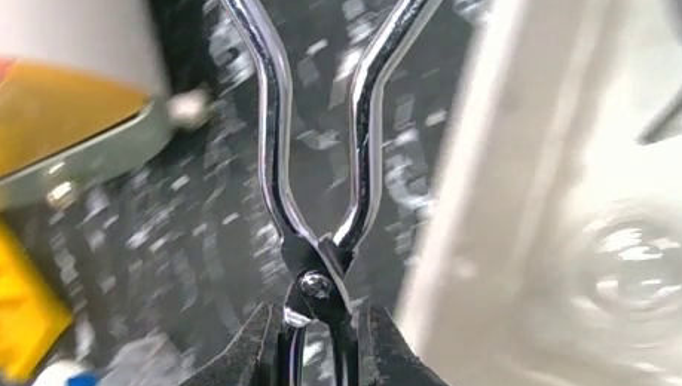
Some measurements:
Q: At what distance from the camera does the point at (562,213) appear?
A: Its depth is about 34.0cm.
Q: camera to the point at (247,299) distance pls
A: 43.1cm or so.
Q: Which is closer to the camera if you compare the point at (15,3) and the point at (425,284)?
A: The point at (425,284) is in front.
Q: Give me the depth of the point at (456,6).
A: Depth: 37.0cm.
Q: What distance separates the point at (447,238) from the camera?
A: About 22.4cm.
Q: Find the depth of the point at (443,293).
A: Close to 23.4cm.
